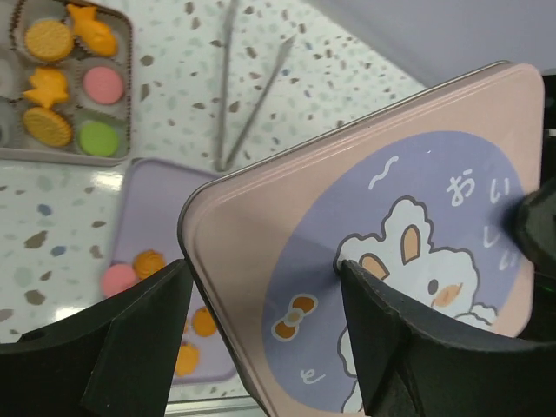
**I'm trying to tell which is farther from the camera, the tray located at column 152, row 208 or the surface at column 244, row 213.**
Probably the tray located at column 152, row 208.

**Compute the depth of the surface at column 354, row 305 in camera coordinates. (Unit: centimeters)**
Maybe 12.4 centimeters.

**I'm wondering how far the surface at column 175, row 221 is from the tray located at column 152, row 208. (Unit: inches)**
About 1.4 inches, straight-line.

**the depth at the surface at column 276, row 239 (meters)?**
Around 0.132 meters.

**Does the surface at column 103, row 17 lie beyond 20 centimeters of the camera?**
Yes.

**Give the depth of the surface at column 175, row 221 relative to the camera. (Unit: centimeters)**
That's 48.2 centimeters.

